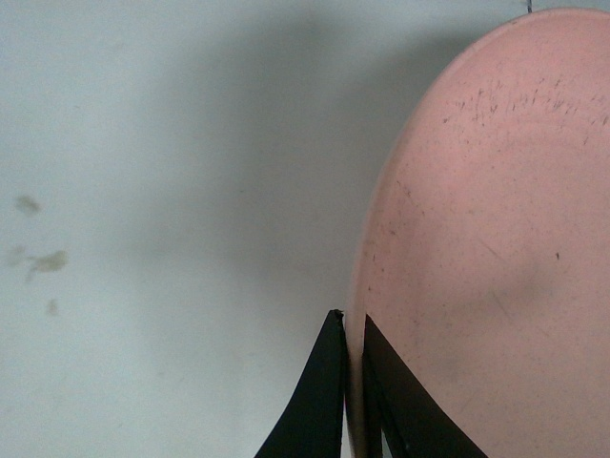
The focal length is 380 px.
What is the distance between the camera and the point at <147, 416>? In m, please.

around 0.175 m

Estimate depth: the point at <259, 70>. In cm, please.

around 19.4 cm

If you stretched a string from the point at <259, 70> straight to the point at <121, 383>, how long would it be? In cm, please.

around 16.6 cm

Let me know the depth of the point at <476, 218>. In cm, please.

around 13.7 cm

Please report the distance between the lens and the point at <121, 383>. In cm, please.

around 17.6 cm

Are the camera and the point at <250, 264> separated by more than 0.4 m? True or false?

false

